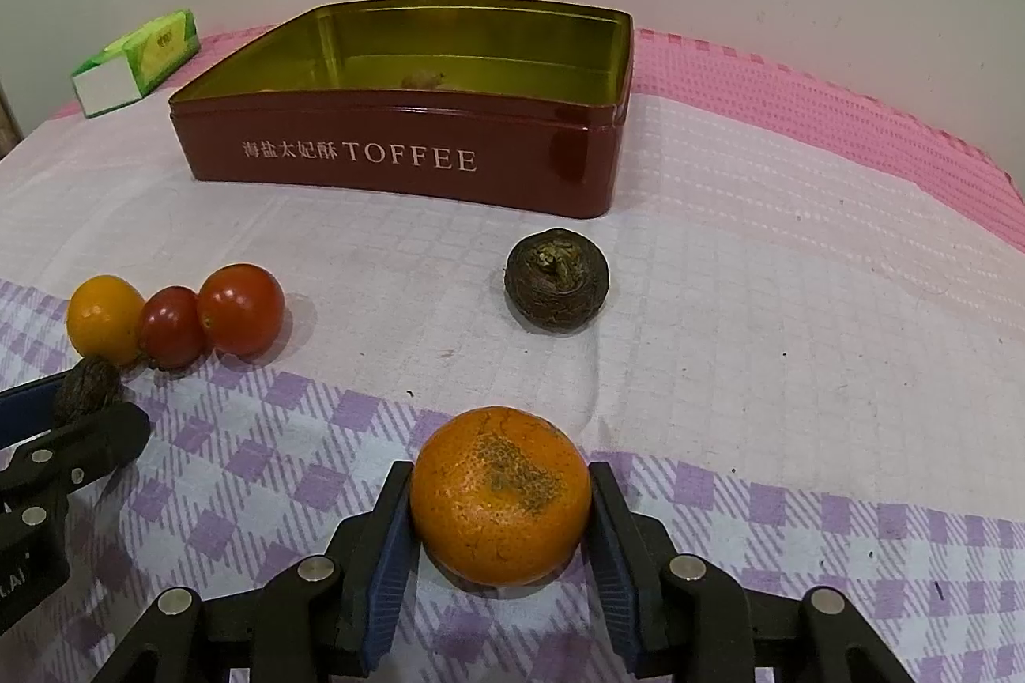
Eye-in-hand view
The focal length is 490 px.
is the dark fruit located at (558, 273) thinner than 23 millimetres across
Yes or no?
no
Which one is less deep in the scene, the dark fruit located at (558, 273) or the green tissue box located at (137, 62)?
the dark fruit
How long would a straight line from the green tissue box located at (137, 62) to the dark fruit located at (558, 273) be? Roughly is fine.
477 millimetres
